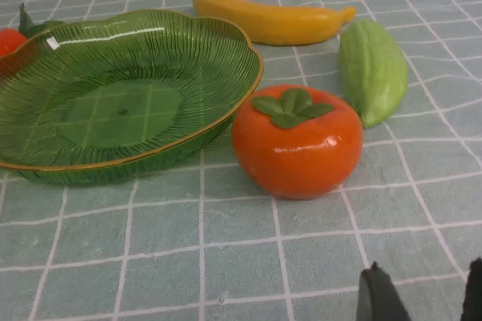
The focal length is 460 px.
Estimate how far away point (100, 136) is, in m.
0.39
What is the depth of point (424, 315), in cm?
24.2
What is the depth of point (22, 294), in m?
0.27
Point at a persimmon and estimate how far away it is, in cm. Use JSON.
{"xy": [297, 143], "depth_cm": 27.3}
